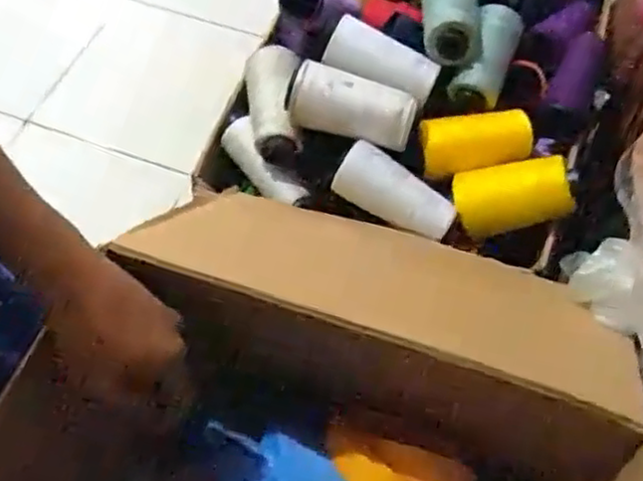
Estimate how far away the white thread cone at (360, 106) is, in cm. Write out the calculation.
Opposite edges: (291, 89), (412, 129)
Physical span ≈ 11.2 cm
Span in pixels = sqrt((412 - 291)^2 + (129 - 89)^2) = 127 px
Focal length ≈ 690 px
Depth = focal length * physical span / span in pixels = 690 * 11.2 / 127 = 60.9 cm
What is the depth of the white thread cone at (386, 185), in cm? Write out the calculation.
Opposite edges: (341, 162), (452, 225)
Physical span ≈ 11.1 cm
Span in pixels = sqrt((452 - 341)^2 + (225 - 162)^2) = 128 px
Depth = focal length * physical span / span in pixels = 690 * 11.1 / 128 = 59.8 cm
